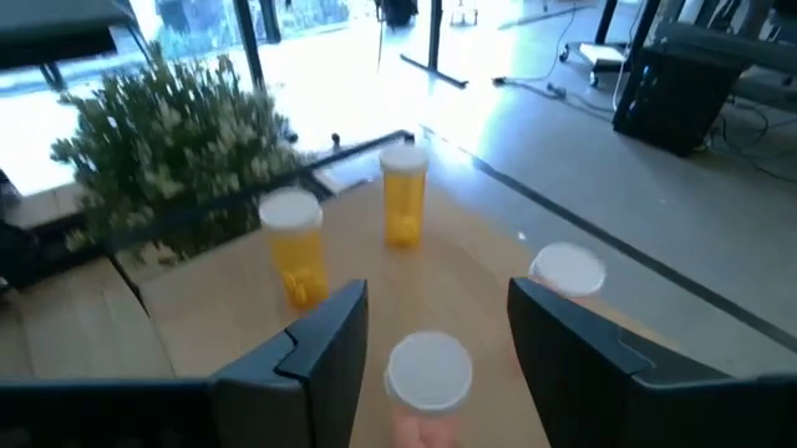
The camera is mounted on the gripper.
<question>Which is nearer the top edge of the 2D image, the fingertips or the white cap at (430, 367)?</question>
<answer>the fingertips</answer>
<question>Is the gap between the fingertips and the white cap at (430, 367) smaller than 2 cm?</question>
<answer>no</answer>
